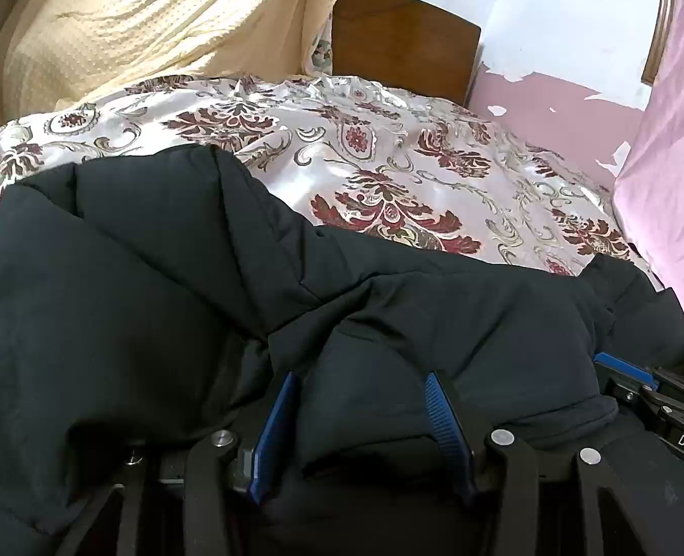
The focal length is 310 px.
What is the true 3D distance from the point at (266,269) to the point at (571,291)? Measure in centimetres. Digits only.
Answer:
17.6
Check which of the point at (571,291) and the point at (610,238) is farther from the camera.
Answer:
point at (610,238)
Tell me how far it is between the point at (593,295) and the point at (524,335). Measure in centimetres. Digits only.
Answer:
10.7
